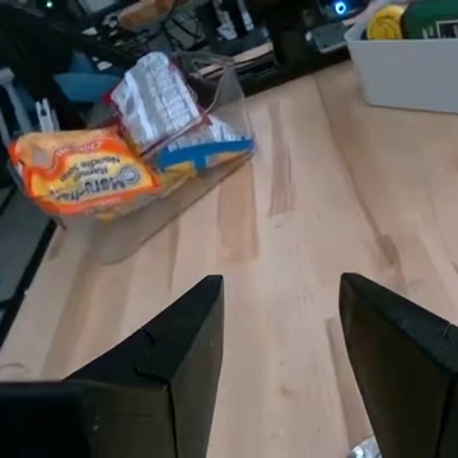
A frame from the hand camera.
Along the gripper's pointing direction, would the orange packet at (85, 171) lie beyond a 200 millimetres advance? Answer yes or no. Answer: yes
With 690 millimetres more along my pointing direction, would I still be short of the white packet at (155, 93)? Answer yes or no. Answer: no
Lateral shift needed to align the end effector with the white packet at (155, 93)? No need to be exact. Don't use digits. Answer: one hundred twenty millimetres left
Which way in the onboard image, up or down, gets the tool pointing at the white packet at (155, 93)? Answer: up
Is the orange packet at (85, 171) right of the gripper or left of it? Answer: left
